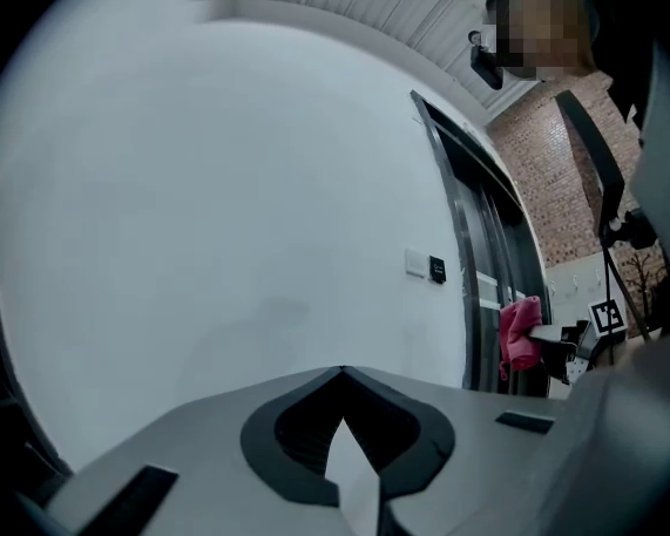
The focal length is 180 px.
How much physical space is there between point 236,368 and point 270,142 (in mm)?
588

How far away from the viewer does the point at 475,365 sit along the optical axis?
0.476 m

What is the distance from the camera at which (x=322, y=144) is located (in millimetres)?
515

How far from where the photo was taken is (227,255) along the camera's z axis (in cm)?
34.2

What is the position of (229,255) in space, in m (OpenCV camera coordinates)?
(-0.222, -0.027, 0.343)

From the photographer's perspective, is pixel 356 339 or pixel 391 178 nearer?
pixel 356 339

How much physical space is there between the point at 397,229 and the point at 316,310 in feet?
1.138

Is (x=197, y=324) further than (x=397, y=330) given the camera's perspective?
No

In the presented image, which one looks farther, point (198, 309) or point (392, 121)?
point (392, 121)

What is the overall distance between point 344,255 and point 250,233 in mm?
223

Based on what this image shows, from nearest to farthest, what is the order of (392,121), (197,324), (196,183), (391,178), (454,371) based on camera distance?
(197,324) < (196,183) < (454,371) < (391,178) < (392,121)

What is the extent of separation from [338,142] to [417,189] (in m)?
0.346

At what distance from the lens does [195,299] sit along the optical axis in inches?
11.79

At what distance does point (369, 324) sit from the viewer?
407 millimetres

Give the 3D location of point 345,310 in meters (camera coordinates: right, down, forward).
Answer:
(0.024, 0.097, 0.398)

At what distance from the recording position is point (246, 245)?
360 mm

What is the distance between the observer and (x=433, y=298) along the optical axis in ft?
1.638

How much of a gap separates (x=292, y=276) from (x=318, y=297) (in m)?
0.073

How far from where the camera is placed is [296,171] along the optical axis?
1.480ft

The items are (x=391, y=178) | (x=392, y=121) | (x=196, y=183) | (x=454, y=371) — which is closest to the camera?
(x=196, y=183)

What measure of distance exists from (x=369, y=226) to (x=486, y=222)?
1.482 m

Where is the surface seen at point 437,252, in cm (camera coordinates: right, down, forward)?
(35.4, -5.4, 55.9)

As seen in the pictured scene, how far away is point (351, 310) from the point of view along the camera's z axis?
402 mm
